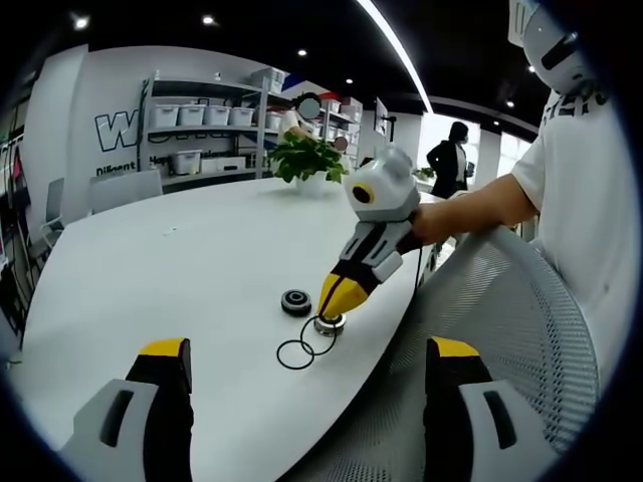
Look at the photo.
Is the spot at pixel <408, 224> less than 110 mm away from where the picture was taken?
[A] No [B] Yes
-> A
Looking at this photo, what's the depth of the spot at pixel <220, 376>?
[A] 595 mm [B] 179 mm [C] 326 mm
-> B
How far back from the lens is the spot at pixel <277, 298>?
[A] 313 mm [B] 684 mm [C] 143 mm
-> A
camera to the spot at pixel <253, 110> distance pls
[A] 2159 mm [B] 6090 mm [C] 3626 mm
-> A
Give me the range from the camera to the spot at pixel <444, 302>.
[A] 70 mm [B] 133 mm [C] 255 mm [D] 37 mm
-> C
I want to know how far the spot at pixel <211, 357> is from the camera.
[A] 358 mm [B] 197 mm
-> B
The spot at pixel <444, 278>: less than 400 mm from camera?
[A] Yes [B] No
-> A
